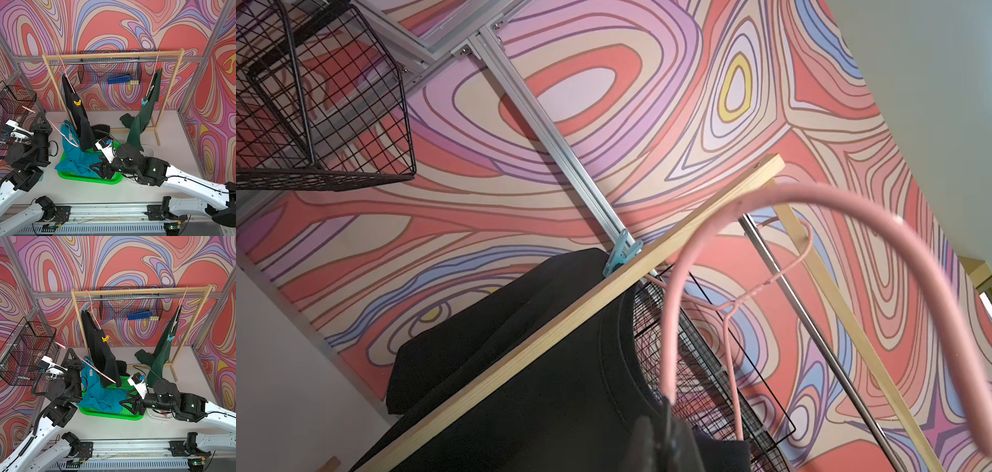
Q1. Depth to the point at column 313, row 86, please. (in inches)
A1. The point at column 313, row 86 sits about 18.9 inches away.

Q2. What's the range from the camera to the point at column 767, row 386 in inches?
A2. That's 23.5 inches.

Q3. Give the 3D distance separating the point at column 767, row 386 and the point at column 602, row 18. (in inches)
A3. Somewhere around 24.6 inches.

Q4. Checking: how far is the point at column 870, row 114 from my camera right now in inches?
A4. I'd estimate 23.2 inches.

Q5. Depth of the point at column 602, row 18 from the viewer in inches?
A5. About 21.8 inches from the camera.

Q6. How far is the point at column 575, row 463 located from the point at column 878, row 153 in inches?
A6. Close to 26.5 inches.

